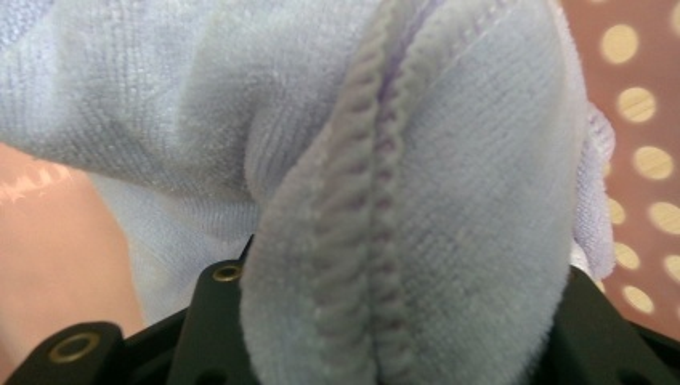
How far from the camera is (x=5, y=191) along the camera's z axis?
0.12 meters

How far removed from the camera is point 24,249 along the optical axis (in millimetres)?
120

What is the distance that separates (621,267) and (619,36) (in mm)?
103

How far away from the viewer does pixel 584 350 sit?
5.7 centimetres

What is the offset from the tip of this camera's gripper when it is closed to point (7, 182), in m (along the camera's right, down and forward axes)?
(-0.122, -0.011, 0.003)

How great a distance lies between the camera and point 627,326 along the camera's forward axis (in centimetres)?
6.3

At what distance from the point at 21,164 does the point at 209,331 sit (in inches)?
4.24

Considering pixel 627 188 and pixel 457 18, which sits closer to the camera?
pixel 457 18

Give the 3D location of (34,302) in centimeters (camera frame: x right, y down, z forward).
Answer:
(-10.7, 3.8, 12.1)

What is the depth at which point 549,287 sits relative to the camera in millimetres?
64

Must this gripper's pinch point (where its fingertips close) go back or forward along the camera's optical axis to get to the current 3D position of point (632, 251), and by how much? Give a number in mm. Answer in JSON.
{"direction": "forward", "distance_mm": 46}

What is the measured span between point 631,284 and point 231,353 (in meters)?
0.19

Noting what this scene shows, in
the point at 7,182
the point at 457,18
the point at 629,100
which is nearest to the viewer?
the point at 457,18

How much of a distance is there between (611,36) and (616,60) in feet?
0.03

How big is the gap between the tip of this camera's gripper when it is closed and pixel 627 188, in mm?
125

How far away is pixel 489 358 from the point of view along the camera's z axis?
0.195 ft

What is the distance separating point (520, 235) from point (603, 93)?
129 mm

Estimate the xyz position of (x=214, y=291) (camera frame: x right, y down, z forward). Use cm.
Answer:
(-2.6, 2.0, 7.2)

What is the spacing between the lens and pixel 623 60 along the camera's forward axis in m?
0.15

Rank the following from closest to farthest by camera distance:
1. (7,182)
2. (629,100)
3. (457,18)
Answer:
1. (457,18)
2. (7,182)
3. (629,100)

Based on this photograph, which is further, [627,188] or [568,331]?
[627,188]

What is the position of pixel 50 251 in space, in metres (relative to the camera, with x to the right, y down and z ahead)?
(-0.104, 0.021, 0.123)

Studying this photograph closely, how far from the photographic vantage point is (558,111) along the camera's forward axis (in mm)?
63

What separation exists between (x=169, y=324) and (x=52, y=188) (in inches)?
3.47

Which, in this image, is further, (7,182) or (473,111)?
(7,182)

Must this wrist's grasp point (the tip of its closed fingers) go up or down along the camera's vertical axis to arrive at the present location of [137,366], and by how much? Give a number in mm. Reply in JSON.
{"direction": "down", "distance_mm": 26}

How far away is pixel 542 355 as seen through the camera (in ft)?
0.21
